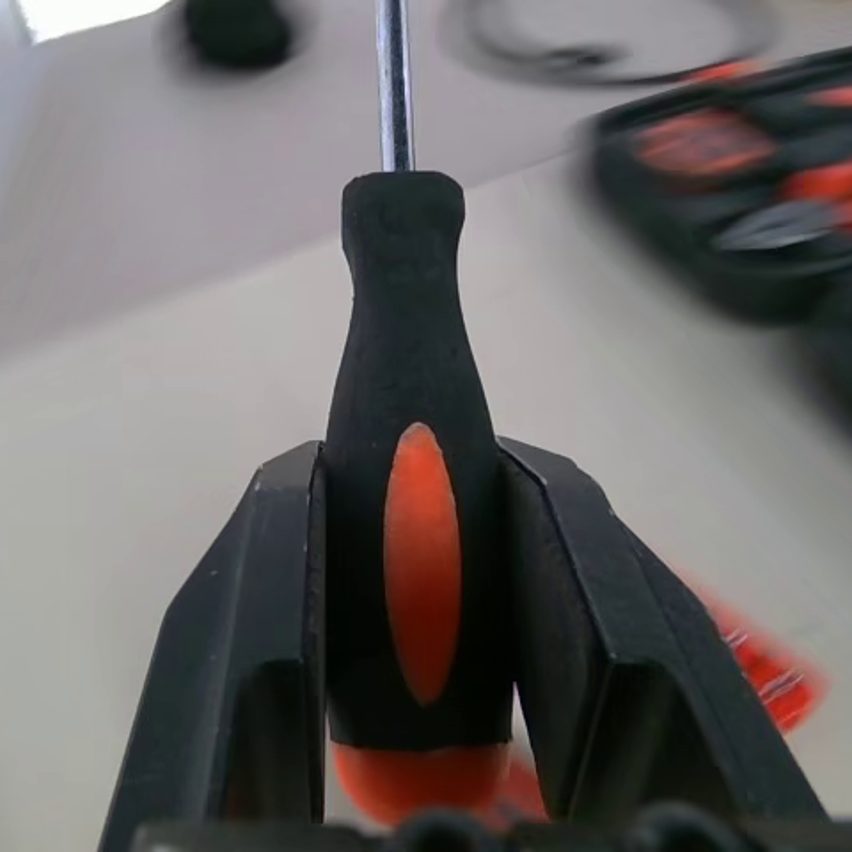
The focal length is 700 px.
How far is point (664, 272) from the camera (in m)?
0.271
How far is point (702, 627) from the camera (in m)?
0.060
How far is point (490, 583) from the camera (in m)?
0.077
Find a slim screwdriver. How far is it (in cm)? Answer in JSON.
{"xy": [410, 513], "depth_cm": 7.7}
